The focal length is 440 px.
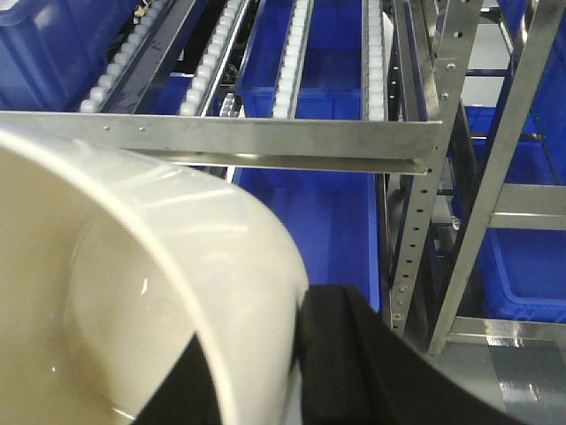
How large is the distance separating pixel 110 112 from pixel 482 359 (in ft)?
3.11

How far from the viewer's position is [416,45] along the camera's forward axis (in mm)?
711

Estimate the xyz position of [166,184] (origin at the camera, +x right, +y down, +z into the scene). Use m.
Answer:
(-0.026, -0.003, 0.098)

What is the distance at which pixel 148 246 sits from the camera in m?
0.07

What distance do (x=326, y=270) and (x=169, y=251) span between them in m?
0.97

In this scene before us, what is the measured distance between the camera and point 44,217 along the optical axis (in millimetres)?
142

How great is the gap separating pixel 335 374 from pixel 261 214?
1.85 inches

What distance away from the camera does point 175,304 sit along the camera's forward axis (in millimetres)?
157

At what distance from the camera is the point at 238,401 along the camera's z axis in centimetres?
7.0

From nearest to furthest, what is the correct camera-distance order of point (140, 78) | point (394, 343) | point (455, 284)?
1. point (394, 343)
2. point (140, 78)
3. point (455, 284)

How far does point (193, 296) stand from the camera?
0.07 m

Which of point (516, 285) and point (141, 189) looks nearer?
point (141, 189)

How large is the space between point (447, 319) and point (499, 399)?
24.2 centimetres

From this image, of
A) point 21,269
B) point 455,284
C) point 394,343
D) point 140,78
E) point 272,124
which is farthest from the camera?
point 455,284

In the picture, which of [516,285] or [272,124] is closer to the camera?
[272,124]

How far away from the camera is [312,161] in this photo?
2.043 feet

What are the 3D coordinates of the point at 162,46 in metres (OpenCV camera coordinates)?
(-0.210, -0.266, 0.772)

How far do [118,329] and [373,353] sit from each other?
0.11 meters

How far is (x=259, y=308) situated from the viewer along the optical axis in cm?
8.8

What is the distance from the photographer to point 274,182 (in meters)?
1.21

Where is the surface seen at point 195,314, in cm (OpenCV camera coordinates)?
(-1.4, 1.9, 7.2)

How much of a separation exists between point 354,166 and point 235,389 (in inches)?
22.17

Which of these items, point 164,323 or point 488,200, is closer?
point 164,323
